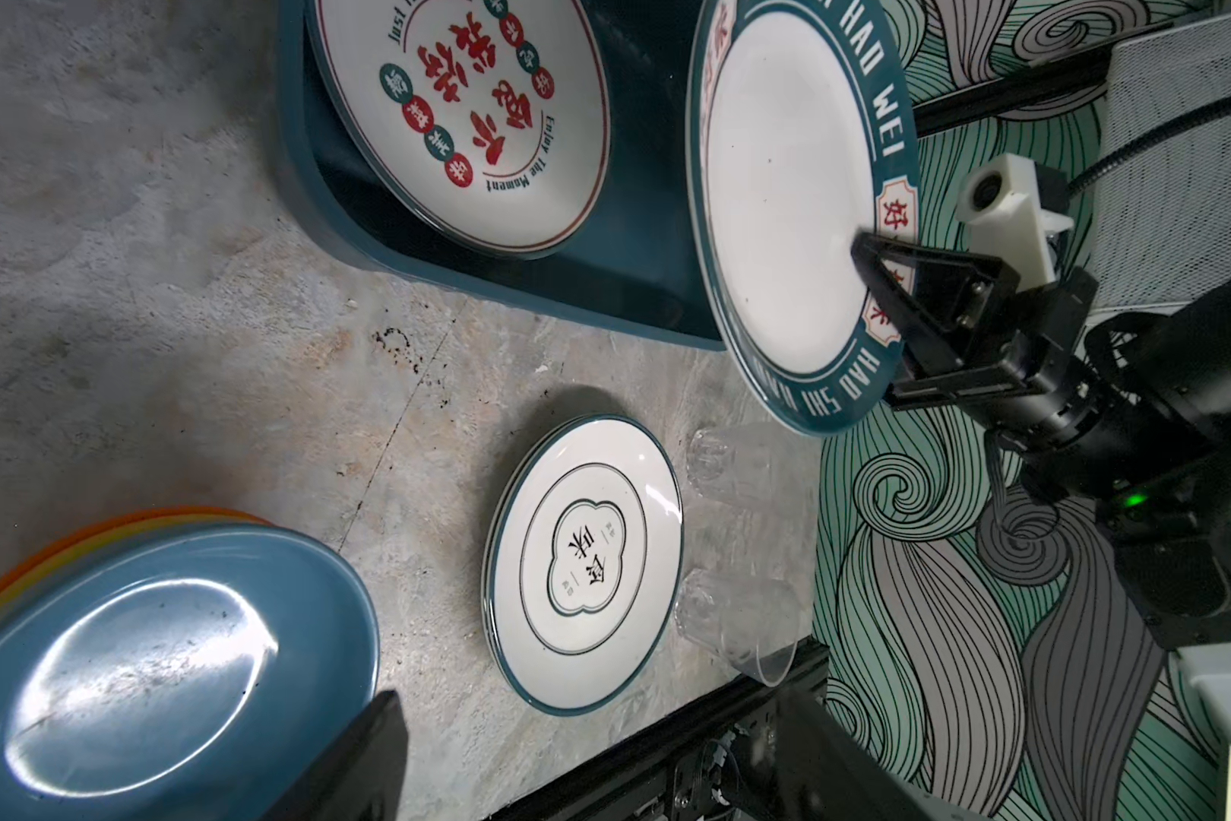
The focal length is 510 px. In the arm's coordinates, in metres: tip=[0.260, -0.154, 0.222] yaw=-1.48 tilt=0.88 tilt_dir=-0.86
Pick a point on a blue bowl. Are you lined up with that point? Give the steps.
Blue bowl: pixel (133, 715)
Where the gripper would land if it went straight down: (340, 572)
Gap right in the image ≈ -0.053 m
Gap up in the image ≈ -0.040 m
Image right, in the arm's axes = (cos(yaw), sin(yaw)) = (cos(-1.48), sin(-1.48)) = (0.091, -0.996)
Image up, in the arm's axes = (-sin(yaw), cos(yaw)) = (0.996, 0.091)
Move = gap right × image right + gap up × image up = -0.053 × (0.091, -0.996) + (-0.040) × (0.996, 0.091) = (-0.045, 0.049) m
Goal = tip + move = (0.260, -0.154) + (-0.045, 0.049) = (0.215, -0.105) m
Distance to move = √((-0.045)² + 0.049²) = 0.067 m
Lined up (within 0.02 m)? 0.067 ≥ 0.02, so no
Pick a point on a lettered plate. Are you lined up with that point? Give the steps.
Lettered plate: pixel (457, 53)
Where the gripper would land if it went straight down: (340, 572)
Gap right in the image ≈ 0.090 m
Gap up in the image ≈ 0.249 m
Image right, in the arm's axes = (cos(yaw), sin(yaw)) = (cos(-1.48), sin(-1.48)) = (0.091, -0.996)
Image up, in the arm's axes = (-sin(yaw), cos(yaw)) = (0.996, 0.091)
Move = gap right × image right + gap up × image up = 0.090 × (0.091, -0.996) + 0.249 × (0.996, 0.091) = (0.256, -0.067) m
Goal = tip + move = (0.260, -0.154) + (0.256, -0.067) = (0.516, -0.221) m
Distance to move = √(0.256² + (-0.067)²) = 0.265 m
Lined up (within 0.02 m)? 0.265 ≥ 0.02, so no
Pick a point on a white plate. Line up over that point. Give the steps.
White plate: pixel (583, 547)
Where the gripper would land if it went straight down: (340, 572)
Gap right in the image ≈ 0.204 m
Gap up in the image ≈ -0.040 m (as if seen from straight overhead; perspective puts the point's pixel above the landing spot)
Image right, in the arm's axes = (cos(yaw), sin(yaw)) = (cos(-1.48), sin(-1.48)) = (0.091, -0.996)
Image up, in the arm's axes = (-sin(yaw), cos(yaw)) = (0.996, 0.091)
Move = gap right × image right + gap up × image up = 0.204 × (0.091, -0.996) + (-0.040) × (0.996, 0.091) = (-0.021, -0.207) m
Goal = tip + move = (0.260, -0.154) + (-0.021, -0.207) = (0.239, -0.361) m
Distance to move = √((-0.021)² + (-0.207)²) = 0.208 m
Lined up before the move (within 0.02 m)? 0.208 ≥ 0.02, so no
